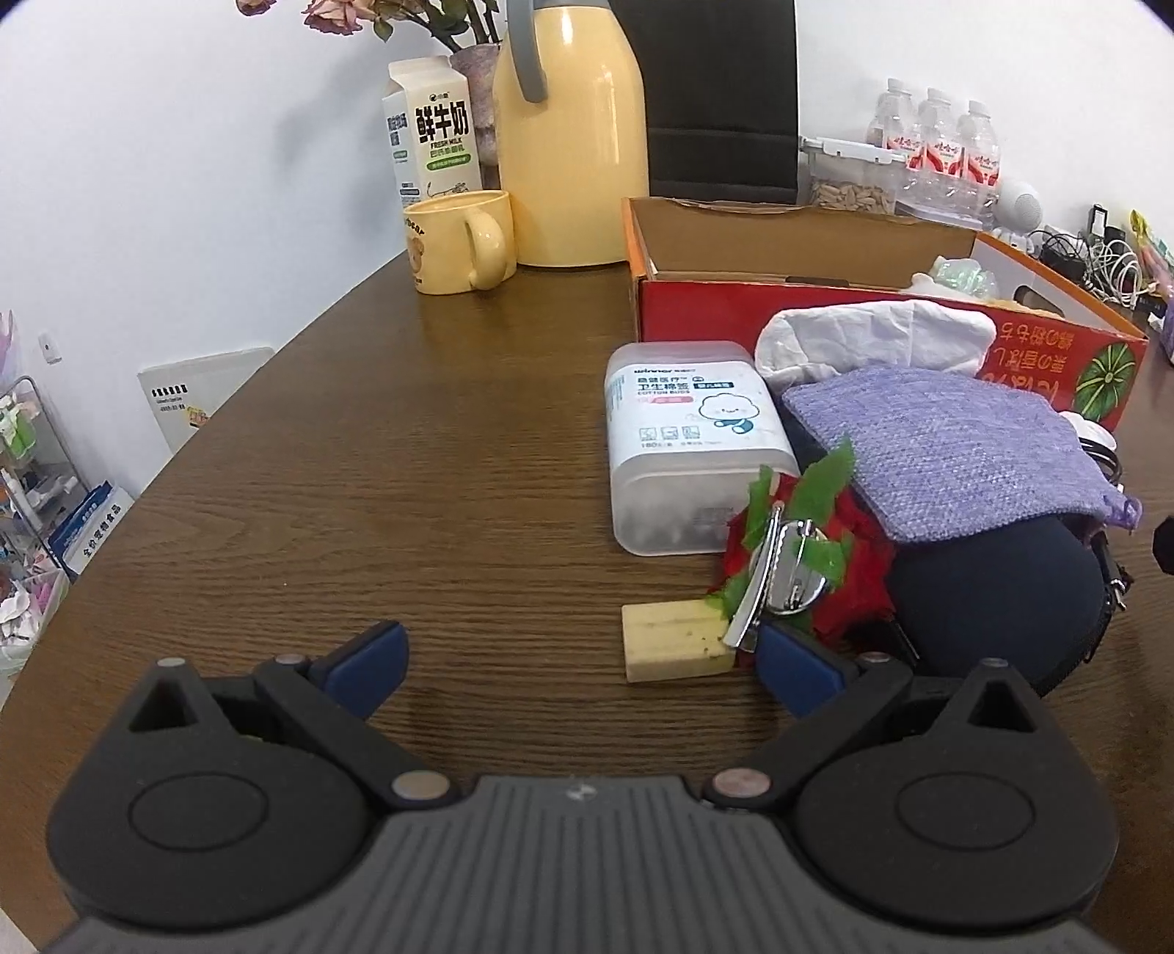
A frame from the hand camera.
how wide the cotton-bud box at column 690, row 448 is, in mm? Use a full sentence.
The real-world width of the cotton-bud box at column 690, row 448 is close to 60 millimeters.
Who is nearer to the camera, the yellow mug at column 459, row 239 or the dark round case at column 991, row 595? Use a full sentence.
Comparing the yellow mug at column 459, row 239 with the dark round case at column 991, row 595, the nearer to the camera is the dark round case.
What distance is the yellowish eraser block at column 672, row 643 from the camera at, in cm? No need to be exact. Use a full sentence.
The depth of the yellowish eraser block at column 672, row 643 is 15 centimeters.
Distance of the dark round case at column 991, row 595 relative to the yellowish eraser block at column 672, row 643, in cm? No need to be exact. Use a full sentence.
The segment joining the yellowish eraser block at column 672, row 643 and the dark round case at column 991, row 595 has a length of 9 centimeters.
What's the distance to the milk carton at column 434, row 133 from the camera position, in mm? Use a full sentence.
In this image, the depth of the milk carton at column 434, row 133 is roughly 454 millimeters.
